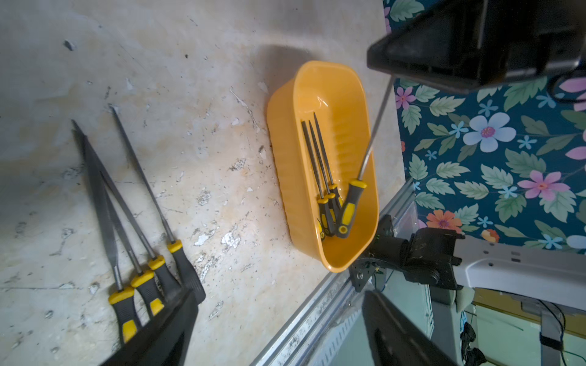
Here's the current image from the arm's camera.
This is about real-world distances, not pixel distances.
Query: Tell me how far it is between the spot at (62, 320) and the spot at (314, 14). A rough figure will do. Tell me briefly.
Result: Estimated: 45 centimeters.
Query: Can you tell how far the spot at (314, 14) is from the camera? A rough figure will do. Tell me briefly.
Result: 34 centimeters.
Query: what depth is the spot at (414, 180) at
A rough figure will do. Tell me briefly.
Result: Looks like 65 centimeters.
